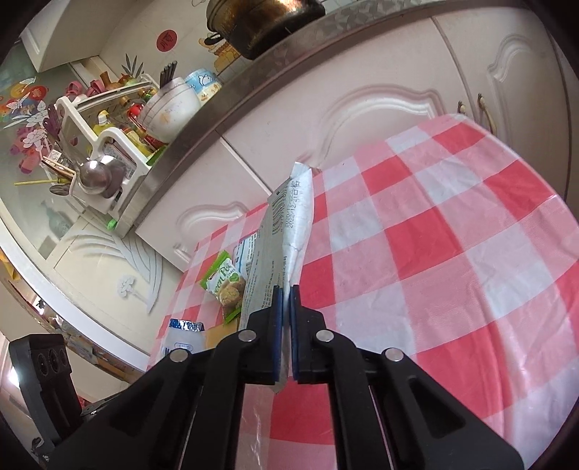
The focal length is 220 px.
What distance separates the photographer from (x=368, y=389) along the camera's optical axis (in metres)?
0.05

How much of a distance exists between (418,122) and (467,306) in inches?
11.88

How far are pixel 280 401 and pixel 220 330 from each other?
0.384ft

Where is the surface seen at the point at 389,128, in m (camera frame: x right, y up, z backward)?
(0.164, 0.169, -0.294)

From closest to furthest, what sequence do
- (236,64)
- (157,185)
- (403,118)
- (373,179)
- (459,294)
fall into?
1. (459,294)
2. (373,179)
3. (403,118)
4. (157,185)
5. (236,64)

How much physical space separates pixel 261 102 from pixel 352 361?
1.122 feet

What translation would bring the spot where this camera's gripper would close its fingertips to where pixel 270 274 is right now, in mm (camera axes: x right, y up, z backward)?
(-10, 13, -3)

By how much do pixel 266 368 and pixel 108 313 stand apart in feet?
2.09

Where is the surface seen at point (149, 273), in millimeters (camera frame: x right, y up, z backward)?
(-429, -119, -597)

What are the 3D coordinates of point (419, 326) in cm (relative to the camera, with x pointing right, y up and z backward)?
(8.6, -5.9, -11.5)

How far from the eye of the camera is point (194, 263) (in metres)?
0.45

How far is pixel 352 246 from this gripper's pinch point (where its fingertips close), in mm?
99

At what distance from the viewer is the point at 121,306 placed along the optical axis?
0.48 m

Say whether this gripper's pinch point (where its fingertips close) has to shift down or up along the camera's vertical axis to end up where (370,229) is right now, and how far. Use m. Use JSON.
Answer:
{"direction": "up", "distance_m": 0.042}

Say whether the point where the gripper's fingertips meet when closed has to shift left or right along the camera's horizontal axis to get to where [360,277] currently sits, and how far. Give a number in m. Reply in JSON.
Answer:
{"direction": "right", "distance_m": 0.060}

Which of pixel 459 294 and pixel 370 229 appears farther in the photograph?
pixel 370 229

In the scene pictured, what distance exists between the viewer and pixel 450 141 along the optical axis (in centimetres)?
19.1

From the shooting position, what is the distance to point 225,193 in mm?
415

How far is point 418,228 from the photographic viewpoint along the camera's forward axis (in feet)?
0.54

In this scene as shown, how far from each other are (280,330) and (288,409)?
10.0 cm

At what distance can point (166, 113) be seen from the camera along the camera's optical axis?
31.5cm

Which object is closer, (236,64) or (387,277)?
(387,277)

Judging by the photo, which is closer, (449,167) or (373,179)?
(449,167)

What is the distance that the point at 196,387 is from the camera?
63mm

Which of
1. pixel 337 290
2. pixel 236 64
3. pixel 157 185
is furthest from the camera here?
pixel 236 64

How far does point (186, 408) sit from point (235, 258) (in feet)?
0.82

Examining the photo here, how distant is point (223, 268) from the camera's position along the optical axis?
24.5 cm
